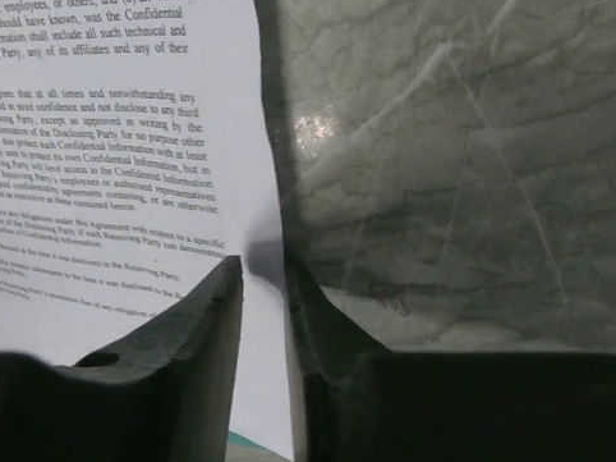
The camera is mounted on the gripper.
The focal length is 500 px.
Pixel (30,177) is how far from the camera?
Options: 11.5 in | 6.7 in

6.7 in

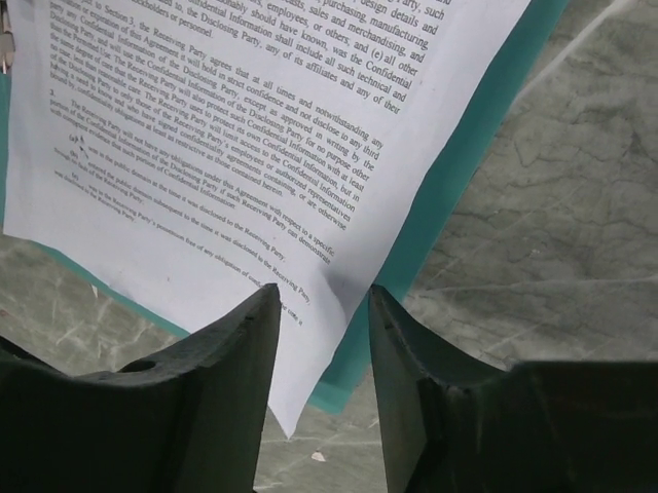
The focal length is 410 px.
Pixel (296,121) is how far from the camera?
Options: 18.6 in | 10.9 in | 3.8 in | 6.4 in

6.4 in

